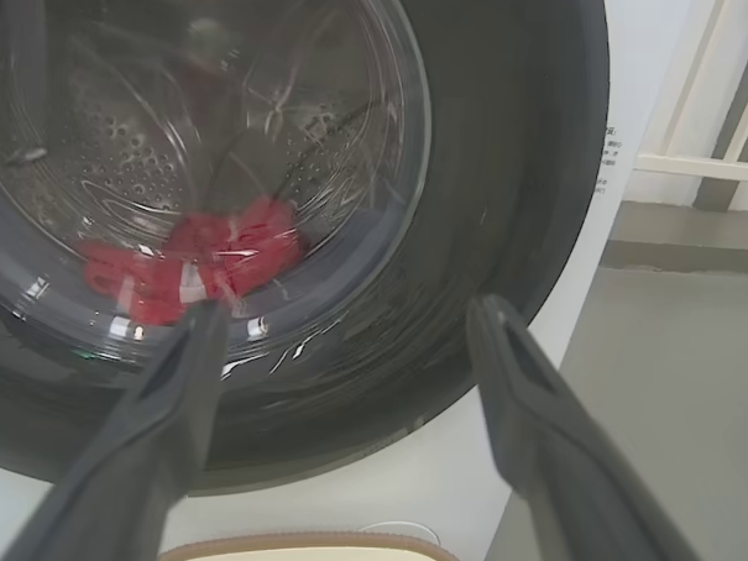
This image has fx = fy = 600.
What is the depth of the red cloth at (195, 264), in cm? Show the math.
Actual size ~ 15.4 cm
Edges: (97, 291), (299, 237)
Size in the image = sqrt((299 - 97)**2 + (291 - 237)**2) = 209 px
Distance = focal length * actual size / size in the image = 600 * 15.4 / 209 = 44.2 cm
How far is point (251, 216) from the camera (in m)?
0.47
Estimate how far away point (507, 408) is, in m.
0.08
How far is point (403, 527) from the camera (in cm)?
54.6
